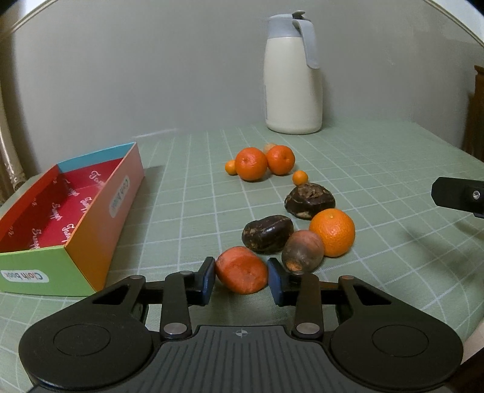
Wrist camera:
> Give your best guess for how wide the wrinkled orange-red fruit is.
about 3.8 cm
> So how far is the box @ (100,230) from the wrinkled orange-red fruit @ (241,274)?
about 13.5 cm
